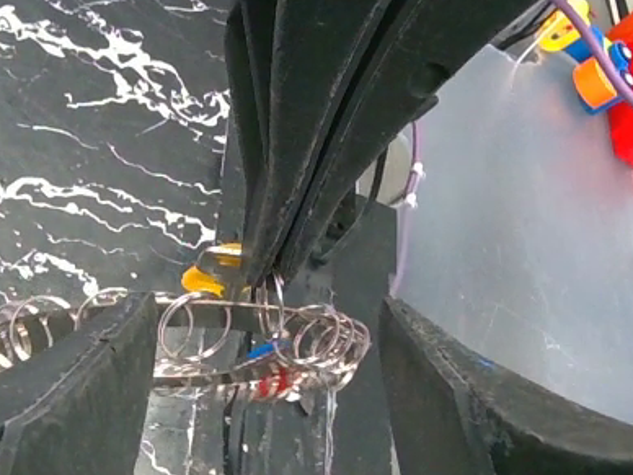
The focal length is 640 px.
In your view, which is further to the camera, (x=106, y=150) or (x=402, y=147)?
(x=402, y=147)

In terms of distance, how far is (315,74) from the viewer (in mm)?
137

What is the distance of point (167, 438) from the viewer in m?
0.387

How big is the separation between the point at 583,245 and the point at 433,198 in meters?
0.211

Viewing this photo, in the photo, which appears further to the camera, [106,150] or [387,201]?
[387,201]

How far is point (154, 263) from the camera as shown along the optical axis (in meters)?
0.427

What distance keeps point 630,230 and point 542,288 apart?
0.207m

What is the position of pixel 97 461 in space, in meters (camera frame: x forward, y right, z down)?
(0.099, -0.035, 0.035)

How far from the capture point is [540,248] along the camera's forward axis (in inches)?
26.18

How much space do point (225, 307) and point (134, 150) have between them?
0.300m

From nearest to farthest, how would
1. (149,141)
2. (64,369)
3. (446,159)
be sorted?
(64,369), (149,141), (446,159)

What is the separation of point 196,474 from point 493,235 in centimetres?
37.4

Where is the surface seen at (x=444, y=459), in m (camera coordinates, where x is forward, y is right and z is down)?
(0.094, 0.018, 0.032)

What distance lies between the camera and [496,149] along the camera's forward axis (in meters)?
0.691

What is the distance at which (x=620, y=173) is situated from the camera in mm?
815

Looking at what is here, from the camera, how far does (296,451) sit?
43.3cm

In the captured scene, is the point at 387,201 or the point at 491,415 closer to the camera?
the point at 491,415

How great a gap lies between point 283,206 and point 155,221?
296mm

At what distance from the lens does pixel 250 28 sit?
0.542 feet

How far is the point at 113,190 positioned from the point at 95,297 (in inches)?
3.12

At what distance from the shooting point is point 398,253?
55.3cm

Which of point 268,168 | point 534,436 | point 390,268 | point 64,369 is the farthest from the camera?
point 390,268

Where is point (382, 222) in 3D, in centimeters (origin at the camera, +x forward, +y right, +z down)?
(55.7, 5.6, -1.3)
